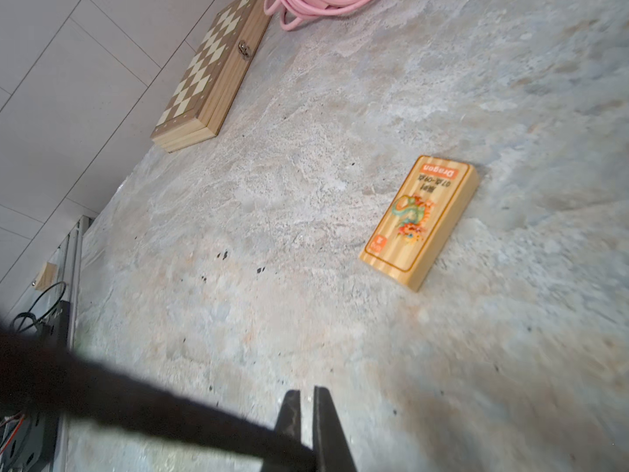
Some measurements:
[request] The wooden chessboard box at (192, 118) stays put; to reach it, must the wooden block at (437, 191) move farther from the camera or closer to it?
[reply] farther
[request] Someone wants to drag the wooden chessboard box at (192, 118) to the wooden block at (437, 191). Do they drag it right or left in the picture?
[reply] right
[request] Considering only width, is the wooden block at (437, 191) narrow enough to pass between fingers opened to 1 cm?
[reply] no
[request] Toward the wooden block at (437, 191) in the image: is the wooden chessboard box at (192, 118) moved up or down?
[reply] down
